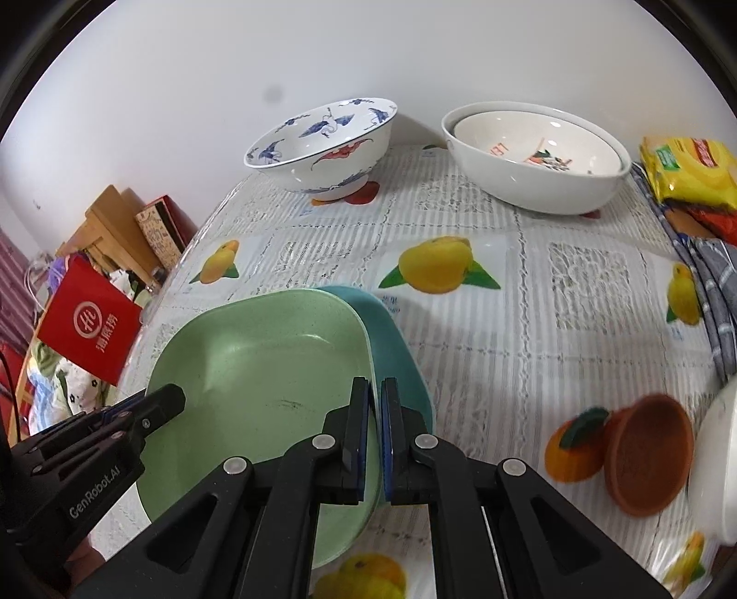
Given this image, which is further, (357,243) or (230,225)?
(230,225)

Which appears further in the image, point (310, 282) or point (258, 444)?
point (310, 282)

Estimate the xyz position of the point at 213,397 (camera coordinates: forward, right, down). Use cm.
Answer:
(15.9, -10.6, 5.5)

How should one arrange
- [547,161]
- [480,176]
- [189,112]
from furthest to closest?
1. [189,112]
2. [547,161]
3. [480,176]

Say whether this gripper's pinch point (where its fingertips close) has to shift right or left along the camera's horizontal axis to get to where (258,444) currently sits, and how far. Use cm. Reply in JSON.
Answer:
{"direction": "left", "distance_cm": 6.8}

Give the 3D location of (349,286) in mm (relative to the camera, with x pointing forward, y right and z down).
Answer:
(204, -18, -20)

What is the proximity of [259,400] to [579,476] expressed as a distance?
0.647 ft

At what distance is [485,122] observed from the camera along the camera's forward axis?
259 millimetres

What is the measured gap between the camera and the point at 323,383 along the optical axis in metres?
0.152

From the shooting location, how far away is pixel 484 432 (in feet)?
0.475

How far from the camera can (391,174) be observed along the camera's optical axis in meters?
0.310

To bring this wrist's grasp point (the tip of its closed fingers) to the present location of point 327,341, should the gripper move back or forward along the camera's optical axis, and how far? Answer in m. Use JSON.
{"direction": "forward", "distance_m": 0.035}

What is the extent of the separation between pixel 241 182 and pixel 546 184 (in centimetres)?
45.7

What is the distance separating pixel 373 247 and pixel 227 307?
0.134 metres

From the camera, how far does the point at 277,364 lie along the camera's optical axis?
0.164 meters

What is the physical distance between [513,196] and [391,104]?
17.6 centimetres

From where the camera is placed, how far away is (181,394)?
14.2cm

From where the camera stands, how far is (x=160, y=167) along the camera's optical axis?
44.5 cm

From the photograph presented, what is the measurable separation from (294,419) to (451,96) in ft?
1.279

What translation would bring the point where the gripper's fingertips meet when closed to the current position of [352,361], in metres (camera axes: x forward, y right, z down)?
(0.024, -0.013, -0.011)

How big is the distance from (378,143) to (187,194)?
520 millimetres

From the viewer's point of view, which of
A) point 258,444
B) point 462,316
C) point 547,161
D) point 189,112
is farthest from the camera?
point 189,112

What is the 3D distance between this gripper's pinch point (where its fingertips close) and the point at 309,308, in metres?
0.063

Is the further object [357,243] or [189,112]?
[189,112]

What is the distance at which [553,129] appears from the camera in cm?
23.6

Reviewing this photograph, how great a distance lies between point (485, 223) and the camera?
0.231 m

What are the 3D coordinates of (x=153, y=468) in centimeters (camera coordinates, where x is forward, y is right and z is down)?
(10.8, -12.8, 8.9)
